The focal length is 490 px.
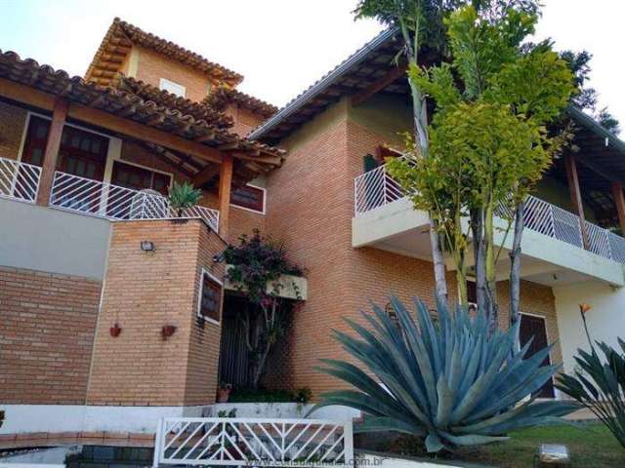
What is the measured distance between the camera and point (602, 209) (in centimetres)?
1811

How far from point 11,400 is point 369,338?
18.9 feet

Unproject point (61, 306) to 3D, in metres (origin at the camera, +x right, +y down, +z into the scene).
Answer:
(-4.16, 1.20, 8.14)

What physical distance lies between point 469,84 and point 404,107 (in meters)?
6.35

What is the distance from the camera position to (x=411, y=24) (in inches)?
358

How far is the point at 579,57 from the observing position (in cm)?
1360

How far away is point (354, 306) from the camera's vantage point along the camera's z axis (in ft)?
34.2

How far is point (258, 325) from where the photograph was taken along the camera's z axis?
1186 cm

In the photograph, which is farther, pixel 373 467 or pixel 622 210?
pixel 622 210

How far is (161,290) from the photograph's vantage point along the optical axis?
863 centimetres

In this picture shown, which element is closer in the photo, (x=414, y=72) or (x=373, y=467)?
(x=373, y=467)

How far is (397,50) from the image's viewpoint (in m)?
11.0

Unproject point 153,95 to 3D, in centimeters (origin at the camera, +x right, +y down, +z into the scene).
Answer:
(-409, -358, 1267)

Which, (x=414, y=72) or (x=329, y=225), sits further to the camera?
(x=329, y=225)

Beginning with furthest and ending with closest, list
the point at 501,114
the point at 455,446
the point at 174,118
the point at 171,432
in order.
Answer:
the point at 174,118, the point at 171,432, the point at 501,114, the point at 455,446

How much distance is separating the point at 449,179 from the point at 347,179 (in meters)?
4.72

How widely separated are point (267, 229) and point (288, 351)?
3.62m

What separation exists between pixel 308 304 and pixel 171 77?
407 inches

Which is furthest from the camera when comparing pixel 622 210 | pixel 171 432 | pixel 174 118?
pixel 622 210

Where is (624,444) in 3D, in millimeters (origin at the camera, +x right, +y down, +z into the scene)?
(3060, 2064, 4824)

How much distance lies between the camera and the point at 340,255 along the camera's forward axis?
11000 millimetres

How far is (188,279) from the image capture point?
8.70 meters

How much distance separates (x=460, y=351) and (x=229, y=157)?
7.32m
